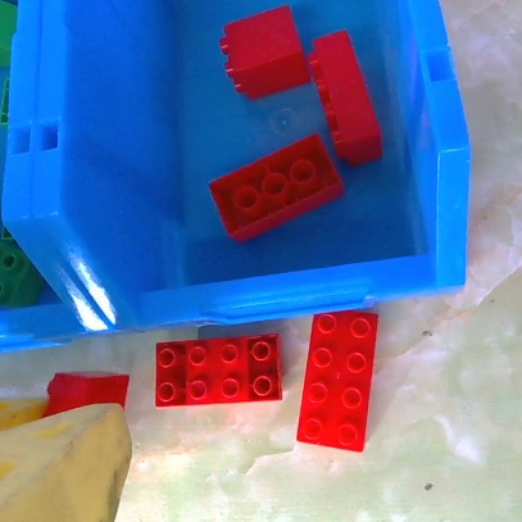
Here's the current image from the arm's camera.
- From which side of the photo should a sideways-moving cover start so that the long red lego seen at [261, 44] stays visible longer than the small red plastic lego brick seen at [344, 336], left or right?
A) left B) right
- B
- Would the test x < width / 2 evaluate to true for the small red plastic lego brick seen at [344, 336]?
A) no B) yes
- A
